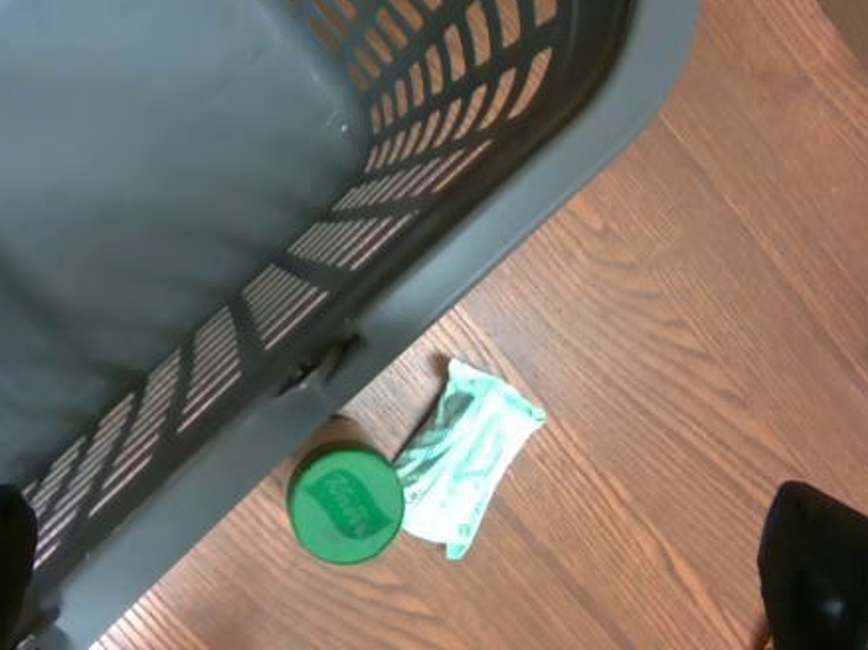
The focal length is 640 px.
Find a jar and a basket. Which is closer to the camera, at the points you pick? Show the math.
Jar: at (343, 504), depth ≈ 36.1 cm
Basket: at (534, 196), depth ≈ 16.8 cm
Compare the depths: 16.8 < 36.1
Closer to the camera: basket
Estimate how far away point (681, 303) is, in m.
0.488
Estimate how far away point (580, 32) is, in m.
0.195
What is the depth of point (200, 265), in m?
0.416
